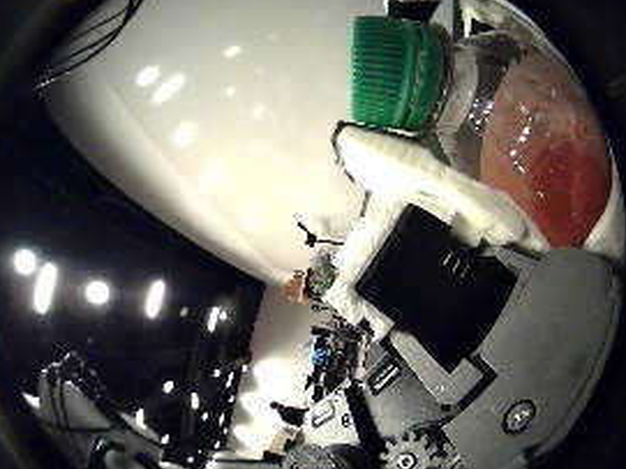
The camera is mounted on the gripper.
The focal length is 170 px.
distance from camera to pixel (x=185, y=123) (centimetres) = 68.9
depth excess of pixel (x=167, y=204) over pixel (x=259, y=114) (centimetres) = 122.5
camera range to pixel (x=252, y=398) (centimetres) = 491.2
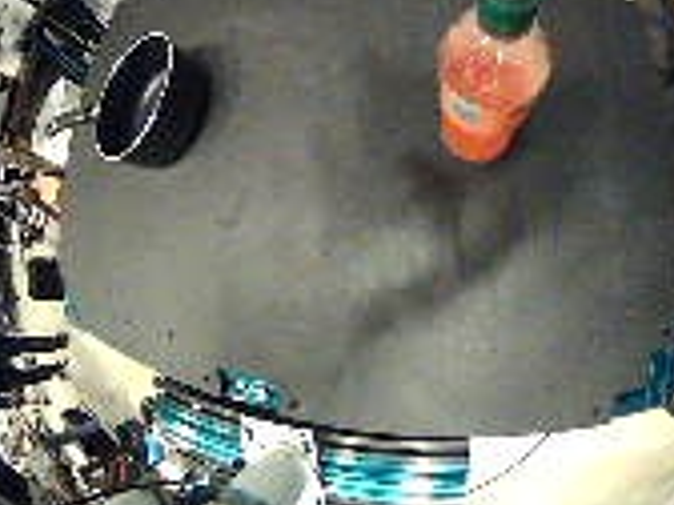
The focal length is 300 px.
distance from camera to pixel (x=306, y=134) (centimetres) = 37.0
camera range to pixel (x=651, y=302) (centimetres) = 22.8
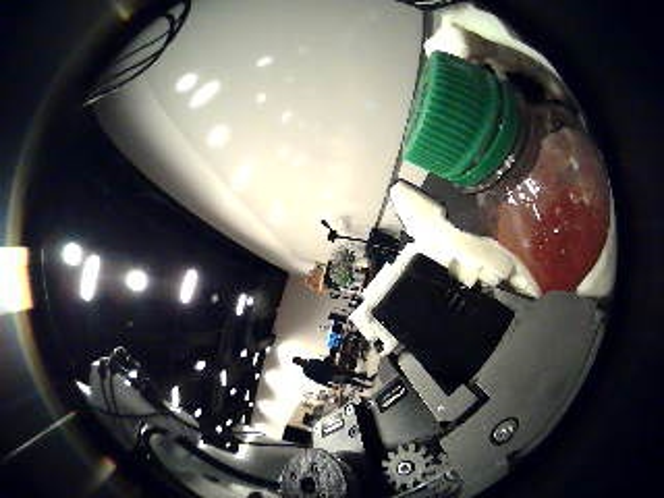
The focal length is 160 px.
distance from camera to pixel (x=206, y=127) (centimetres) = 62.7
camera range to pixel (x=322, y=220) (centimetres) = 120.9
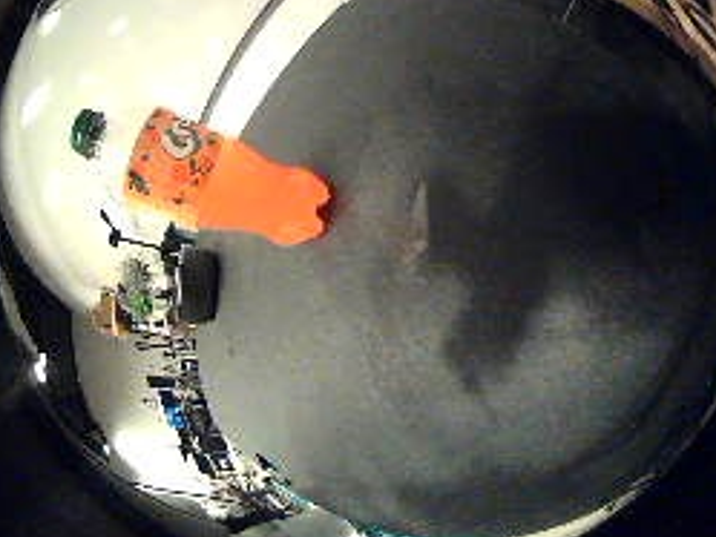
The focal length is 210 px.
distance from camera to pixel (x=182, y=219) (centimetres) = 12.1
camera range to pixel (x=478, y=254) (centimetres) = 10.6
